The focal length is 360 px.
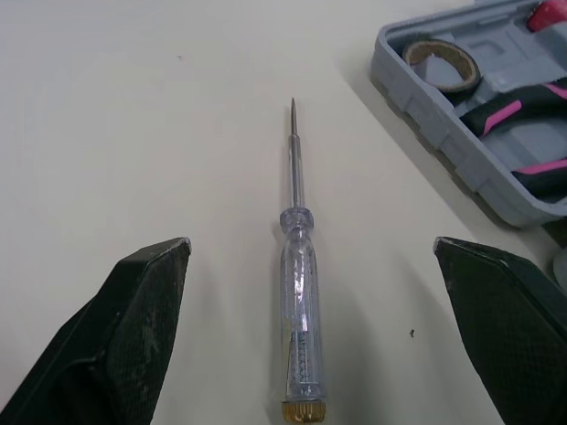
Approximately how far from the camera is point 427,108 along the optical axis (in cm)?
15.4

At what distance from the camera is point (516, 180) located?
133 millimetres

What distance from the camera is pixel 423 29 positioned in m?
0.18

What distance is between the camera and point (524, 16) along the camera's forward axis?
0.22 metres

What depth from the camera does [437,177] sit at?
0.16 meters

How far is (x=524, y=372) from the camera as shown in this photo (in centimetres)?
6.5

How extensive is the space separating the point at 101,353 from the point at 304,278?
0.07 meters

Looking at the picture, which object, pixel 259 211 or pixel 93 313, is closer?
pixel 93 313

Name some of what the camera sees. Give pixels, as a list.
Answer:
- clear plastic handle [298,303]

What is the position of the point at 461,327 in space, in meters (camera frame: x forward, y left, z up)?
(0.088, -0.044, -0.028)

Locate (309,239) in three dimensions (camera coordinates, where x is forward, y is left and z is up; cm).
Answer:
(13.2, -0.9, -1.0)

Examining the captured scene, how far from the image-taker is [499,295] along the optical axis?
0.07 meters

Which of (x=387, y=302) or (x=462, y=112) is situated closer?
(x=387, y=302)

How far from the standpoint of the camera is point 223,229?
132mm

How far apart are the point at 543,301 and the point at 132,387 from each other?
0.07 meters

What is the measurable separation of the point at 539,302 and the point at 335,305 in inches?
2.71

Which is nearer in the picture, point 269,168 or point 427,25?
point 269,168

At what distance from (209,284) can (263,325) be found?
23 millimetres
